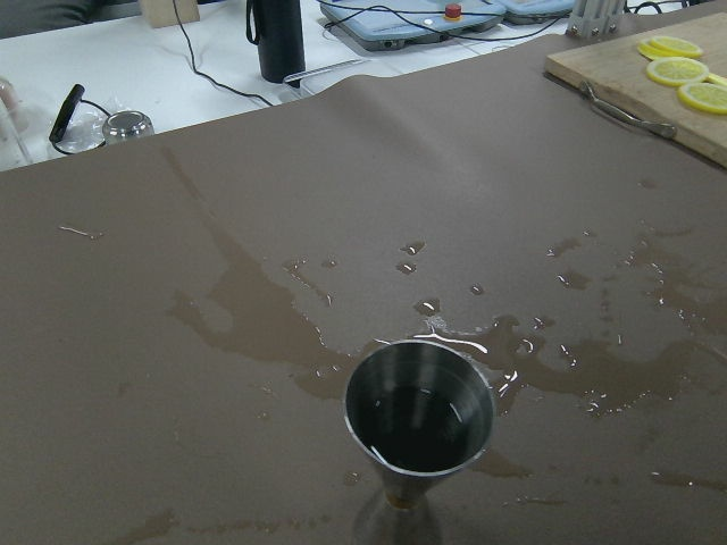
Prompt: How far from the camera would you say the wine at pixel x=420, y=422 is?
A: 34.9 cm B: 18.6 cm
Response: B

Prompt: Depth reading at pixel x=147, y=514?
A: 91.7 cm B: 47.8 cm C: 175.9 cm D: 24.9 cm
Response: D

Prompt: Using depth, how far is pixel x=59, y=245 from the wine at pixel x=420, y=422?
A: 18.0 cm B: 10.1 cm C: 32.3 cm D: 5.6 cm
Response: C

